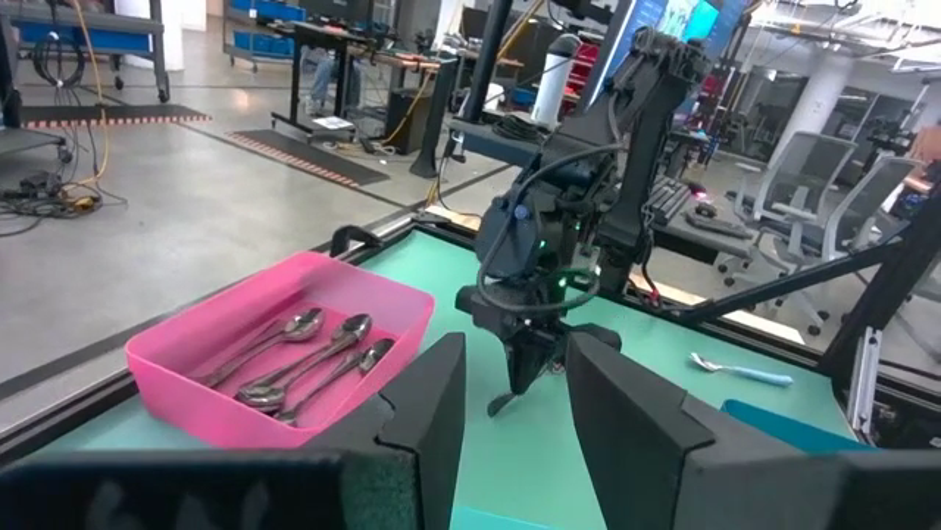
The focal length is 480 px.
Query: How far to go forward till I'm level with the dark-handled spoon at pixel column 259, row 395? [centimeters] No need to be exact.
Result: 29 cm.
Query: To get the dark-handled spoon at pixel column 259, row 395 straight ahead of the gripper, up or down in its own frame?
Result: Down.
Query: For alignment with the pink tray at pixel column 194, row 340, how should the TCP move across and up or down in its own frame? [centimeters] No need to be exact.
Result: 28 cm left; 16 cm down.
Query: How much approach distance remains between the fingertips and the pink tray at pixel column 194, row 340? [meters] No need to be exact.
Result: 0.31 m.
